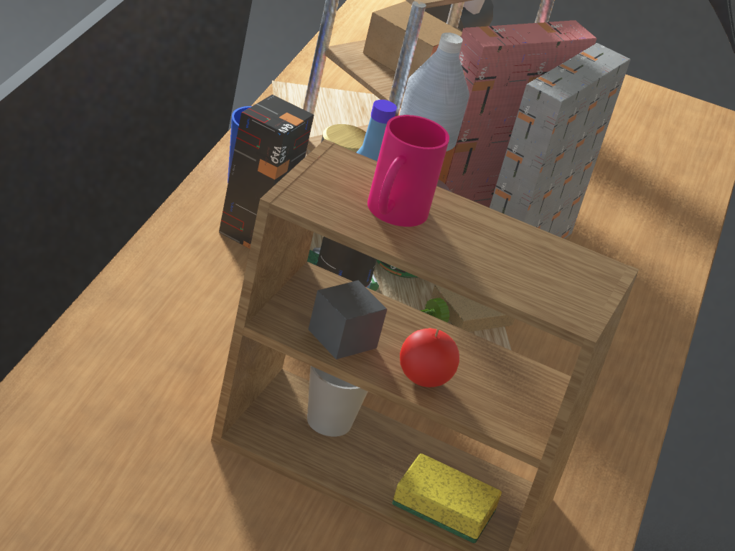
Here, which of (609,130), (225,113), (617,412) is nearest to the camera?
(617,412)

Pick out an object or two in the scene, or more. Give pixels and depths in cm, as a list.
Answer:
- cube (347,319): 175.0 cm
- mug (408,170): 167.9 cm

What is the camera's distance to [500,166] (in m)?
2.374

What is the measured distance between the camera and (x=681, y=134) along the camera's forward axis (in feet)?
9.160

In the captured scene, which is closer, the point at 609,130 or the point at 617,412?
the point at 617,412

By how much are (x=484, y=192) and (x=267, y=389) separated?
0.572m

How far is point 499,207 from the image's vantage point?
2248 millimetres

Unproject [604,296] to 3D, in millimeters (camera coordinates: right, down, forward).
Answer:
(247, 22, 1690)

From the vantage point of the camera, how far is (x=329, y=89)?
2.659 metres

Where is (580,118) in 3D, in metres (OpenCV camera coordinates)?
(0.292, -0.216, 2.220)

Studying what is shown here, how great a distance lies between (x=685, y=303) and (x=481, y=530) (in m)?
0.668

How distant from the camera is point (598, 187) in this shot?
2.580 meters

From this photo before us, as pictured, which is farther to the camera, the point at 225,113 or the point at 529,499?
the point at 225,113

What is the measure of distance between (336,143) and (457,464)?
0.572 metres

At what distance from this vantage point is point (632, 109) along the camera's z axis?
2831mm

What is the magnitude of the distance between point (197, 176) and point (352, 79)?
1.471ft

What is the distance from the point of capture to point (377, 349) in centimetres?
181.2

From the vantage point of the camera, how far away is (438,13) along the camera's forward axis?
2.693 meters
